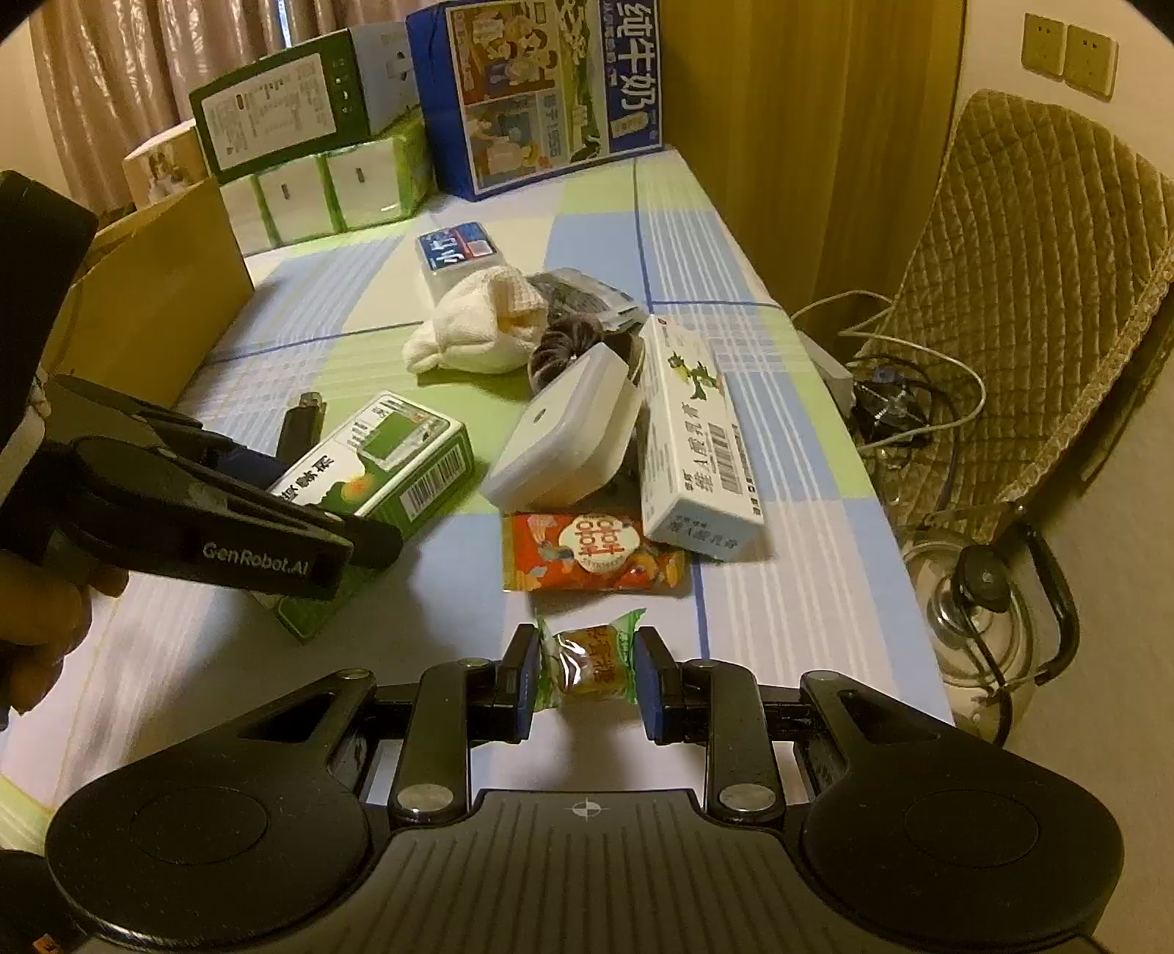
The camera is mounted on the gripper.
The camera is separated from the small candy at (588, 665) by 14.0 centimeters.
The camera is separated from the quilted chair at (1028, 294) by 45.5 centimeters.
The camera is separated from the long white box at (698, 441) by 21.2 centimeters.
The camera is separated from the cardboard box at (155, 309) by 28.9 centimeters.
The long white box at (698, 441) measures 4.3 centimeters across.
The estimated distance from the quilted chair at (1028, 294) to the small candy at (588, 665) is 67.8 centimeters.
